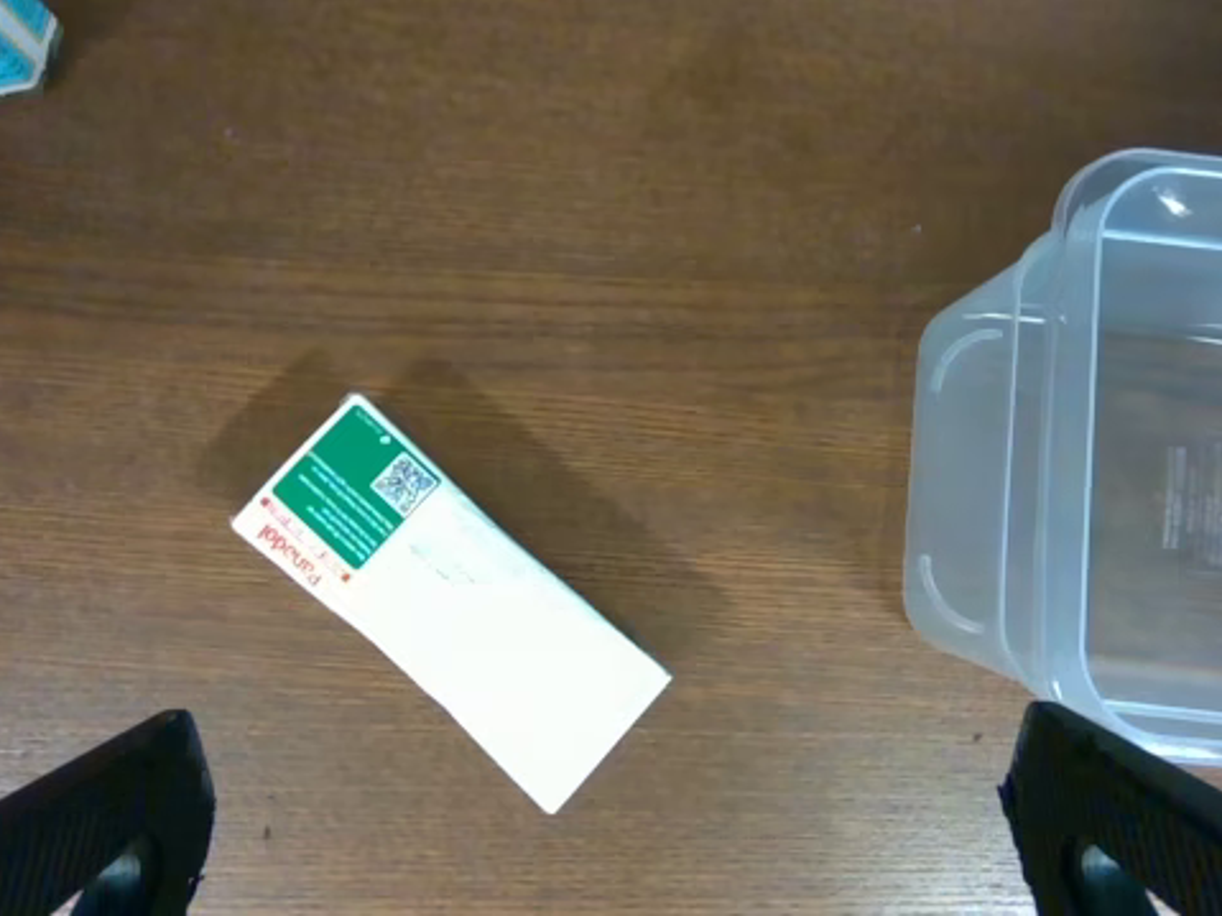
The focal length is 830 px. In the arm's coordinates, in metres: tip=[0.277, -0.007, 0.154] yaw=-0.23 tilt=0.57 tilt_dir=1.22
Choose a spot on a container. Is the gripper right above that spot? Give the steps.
Container: at (1167, 544)
Going straight down, the gripper lands at: (576, 633)
Error right in the image: about 0.200 m
Error up in the image: about 0.026 m
Image right, in the arm's axes = (cos(yaw), sin(yaw)) = (cos(-0.23), sin(-0.23)) = (0.974, -0.228)
Image up, in the arm's axes = (-sin(yaw), cos(yaw)) = (0.228, 0.974)
Move = error right * image right + error up * image up = 0.200 * (0.974, -0.228) + 0.026 * (0.228, 0.974) = (0.201, -0.020) m
Goal = tip + move = (0.277, -0.007) + (0.201, -0.020) = (0.478, -0.027) m
Distance to move = sqrt(0.201^2 + (-0.020)^2) = 0.202 m
Lined up (within 0.02 m)? 0.202 >= 0.02, so no
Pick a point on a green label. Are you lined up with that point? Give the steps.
Green label: at (355, 483)
Going straight down, the gripper lands at: (576, 633)
Error right in the image: about -0.062 m
Error up in the image: about 0.040 m
Image right, in the arm's axes = (cos(yaw), sin(yaw)) = (cos(-0.23), sin(-0.23)) = (0.974, -0.228)
Image up, in the arm's axes = (-sin(yaw), cos(yaw)) = (0.228, 0.974)
Move = error right * image right + error up * image up = -0.062 * (0.974, -0.228) + 0.040 * (0.228, 0.974) = (-0.051, 0.053) m
Goal = tip + move = (0.277, -0.007) + (-0.051, 0.053) = (0.226, 0.046) m
Distance to move = sqrt((-0.051)^2 + 0.053^2) = 0.074 m
Lined up (within 0.02 m)? 0.074 >= 0.02, so no
